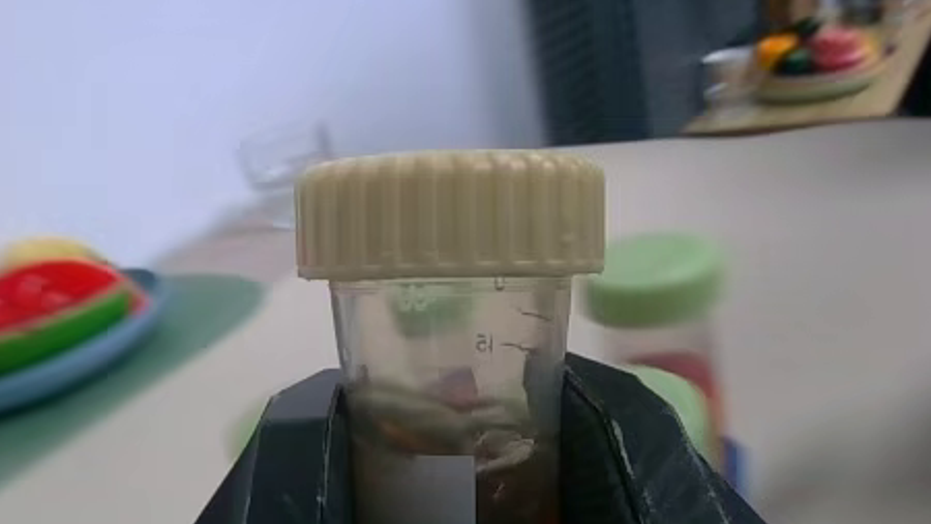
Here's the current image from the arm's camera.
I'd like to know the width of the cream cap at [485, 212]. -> 0.011m.
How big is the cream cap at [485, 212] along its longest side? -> 0.030m.
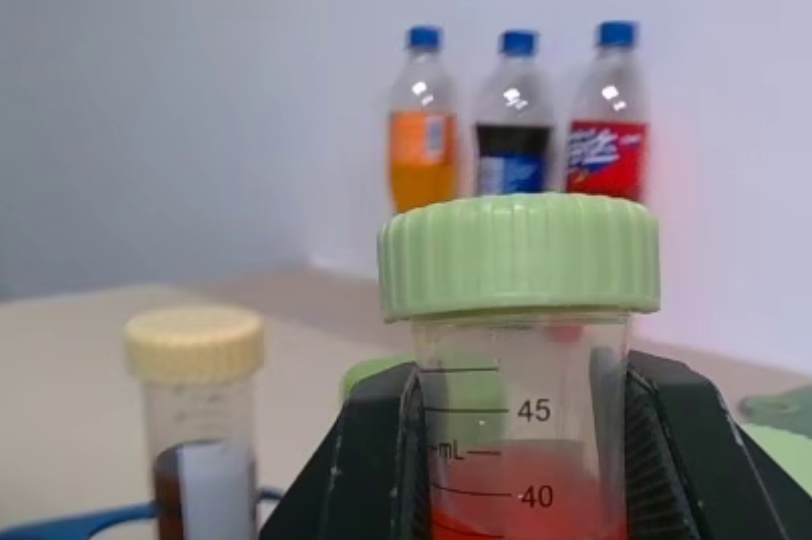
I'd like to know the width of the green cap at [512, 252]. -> 0.011m.
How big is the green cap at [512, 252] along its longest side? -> 0.031m.
